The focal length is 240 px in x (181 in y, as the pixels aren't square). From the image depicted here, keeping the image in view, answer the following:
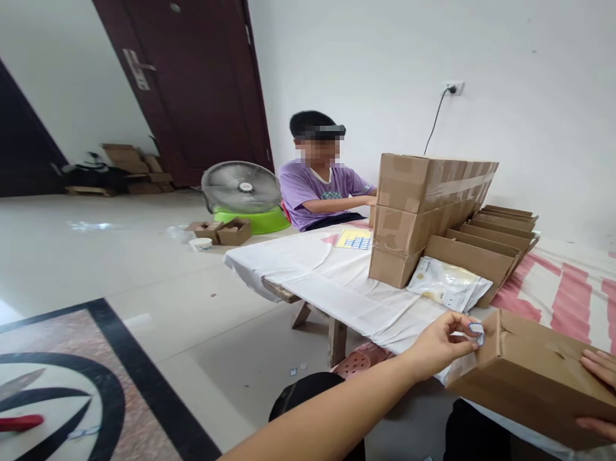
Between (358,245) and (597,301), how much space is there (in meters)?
0.805

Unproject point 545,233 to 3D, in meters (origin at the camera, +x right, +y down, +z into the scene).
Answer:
(1.189, -0.004, 0.901)

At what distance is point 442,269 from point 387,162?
343 mm

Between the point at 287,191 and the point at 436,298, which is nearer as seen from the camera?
the point at 436,298

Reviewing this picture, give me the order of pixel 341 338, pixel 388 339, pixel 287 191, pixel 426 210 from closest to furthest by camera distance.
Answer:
pixel 388 339 < pixel 426 210 < pixel 341 338 < pixel 287 191

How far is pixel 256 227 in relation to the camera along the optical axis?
226.7 centimetres

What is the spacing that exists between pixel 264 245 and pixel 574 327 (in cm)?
96.7

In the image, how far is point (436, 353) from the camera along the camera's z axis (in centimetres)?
24.3

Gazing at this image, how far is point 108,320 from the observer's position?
141.8cm

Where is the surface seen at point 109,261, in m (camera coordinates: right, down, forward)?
(-1.334, 0.325, 2.392)

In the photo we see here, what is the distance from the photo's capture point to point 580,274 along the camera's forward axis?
0.561 m

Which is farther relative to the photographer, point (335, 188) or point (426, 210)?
point (335, 188)

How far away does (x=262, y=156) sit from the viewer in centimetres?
257.9

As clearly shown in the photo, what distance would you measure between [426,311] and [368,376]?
12.14 inches

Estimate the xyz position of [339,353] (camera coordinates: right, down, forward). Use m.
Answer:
(0.104, 0.591, 0.849)

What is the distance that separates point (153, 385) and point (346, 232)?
93.4 cm

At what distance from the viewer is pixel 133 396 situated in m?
0.969

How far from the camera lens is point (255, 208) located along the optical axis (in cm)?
231.2

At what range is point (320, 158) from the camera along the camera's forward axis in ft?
3.932

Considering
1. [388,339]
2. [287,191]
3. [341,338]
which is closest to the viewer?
[388,339]

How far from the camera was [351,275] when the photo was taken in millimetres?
680

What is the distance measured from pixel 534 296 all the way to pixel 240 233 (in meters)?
1.846
